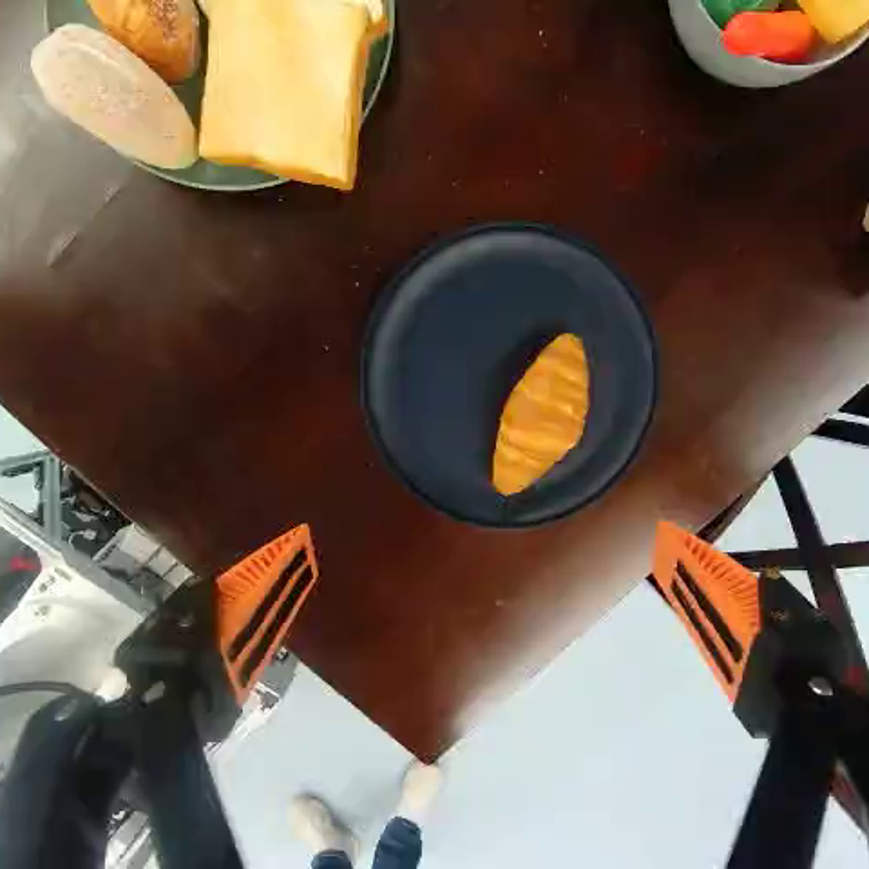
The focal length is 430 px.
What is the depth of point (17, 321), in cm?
34.9
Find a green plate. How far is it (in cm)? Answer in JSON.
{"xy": [207, 176], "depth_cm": 33.0}
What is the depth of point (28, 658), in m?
0.53
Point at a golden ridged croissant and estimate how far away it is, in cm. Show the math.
Location: (545, 411)
Endpoints: (526, 487), (564, 336)
Span in the image = sqrt((564 - 526)**2 + (487 - 336)**2) = 156 px
Real span ~ 13.1 cm
Depth = focal length * real span / span in the image = 430 * 13.1 / 156 = 36.1 cm
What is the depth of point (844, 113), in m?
0.36
